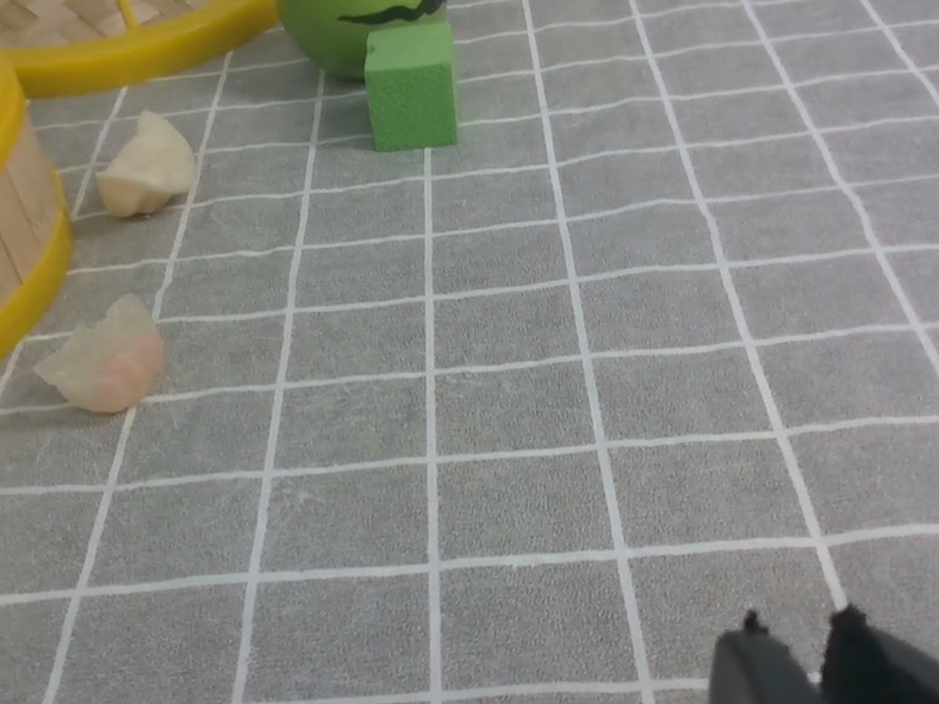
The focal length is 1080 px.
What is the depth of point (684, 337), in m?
0.33
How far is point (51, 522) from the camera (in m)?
0.32
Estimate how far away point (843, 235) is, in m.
0.36
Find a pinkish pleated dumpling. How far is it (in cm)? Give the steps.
Pixel: (103, 371)
Edge pixels: (68, 399), (154, 324)
Size in pixels = √((154 - 68)² + (399 - 324)²) = 114 px
Actual size ≈ 3.7 cm
Distance = focal length × actual size / size in pixels = 1080 × 3.7 / 114 = 35.1 cm
